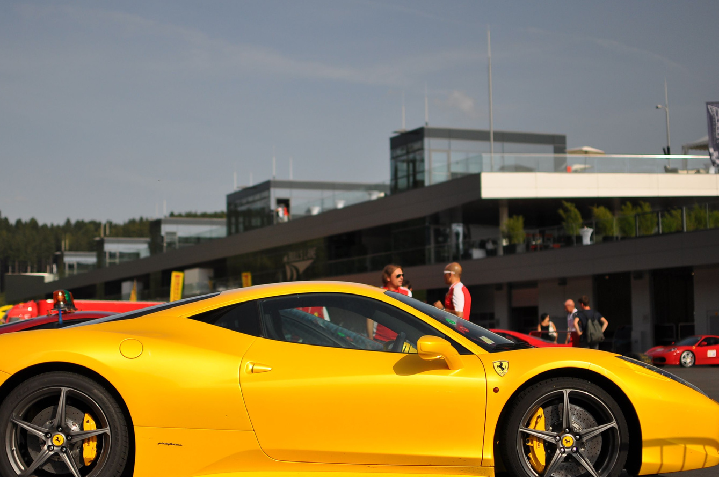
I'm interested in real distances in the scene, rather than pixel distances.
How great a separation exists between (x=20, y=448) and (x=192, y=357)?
1.16m

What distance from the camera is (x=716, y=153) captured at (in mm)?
33748

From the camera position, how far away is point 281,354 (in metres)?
4.81

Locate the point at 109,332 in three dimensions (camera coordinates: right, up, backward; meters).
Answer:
(-1.53, -0.58, -4.97)

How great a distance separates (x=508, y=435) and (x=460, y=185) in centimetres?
3373

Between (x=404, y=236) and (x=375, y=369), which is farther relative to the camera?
(x=404, y=236)

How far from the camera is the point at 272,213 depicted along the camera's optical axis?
181ft

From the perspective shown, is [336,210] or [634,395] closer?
[634,395]

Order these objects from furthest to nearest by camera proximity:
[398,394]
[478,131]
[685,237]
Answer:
[478,131]
[685,237]
[398,394]

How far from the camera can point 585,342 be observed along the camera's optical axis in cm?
1559

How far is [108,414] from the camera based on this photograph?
4733 mm

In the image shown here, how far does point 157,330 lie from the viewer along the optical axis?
16.4 feet

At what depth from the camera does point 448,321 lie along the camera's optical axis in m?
5.11

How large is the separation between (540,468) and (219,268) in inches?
2312

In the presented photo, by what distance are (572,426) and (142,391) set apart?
2.52 metres

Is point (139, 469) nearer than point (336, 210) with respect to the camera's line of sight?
Yes

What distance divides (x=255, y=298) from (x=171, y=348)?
60cm

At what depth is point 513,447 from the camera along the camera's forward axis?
4717 mm

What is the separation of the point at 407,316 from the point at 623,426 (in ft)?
4.61

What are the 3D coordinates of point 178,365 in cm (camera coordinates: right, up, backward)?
(-107, -75, -479)

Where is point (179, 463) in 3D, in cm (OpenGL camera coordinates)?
(-104, -130, -469)

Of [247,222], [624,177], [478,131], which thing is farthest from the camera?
[247,222]

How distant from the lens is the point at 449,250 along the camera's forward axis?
39020mm
